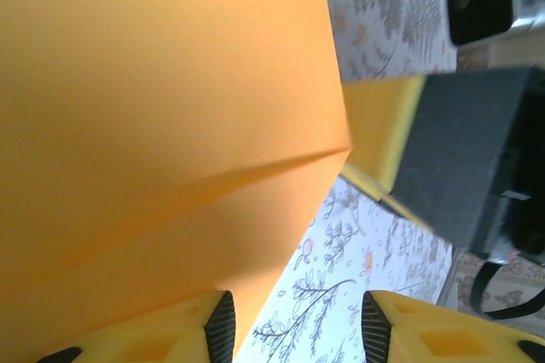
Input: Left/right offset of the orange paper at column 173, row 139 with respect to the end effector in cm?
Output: Left by 2.7 centimetres
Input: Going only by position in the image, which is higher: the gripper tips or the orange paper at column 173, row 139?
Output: The orange paper at column 173, row 139
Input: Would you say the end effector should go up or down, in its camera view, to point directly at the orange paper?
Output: Up
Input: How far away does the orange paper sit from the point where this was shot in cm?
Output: 7.7 centimetres
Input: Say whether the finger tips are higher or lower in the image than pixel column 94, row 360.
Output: Higher
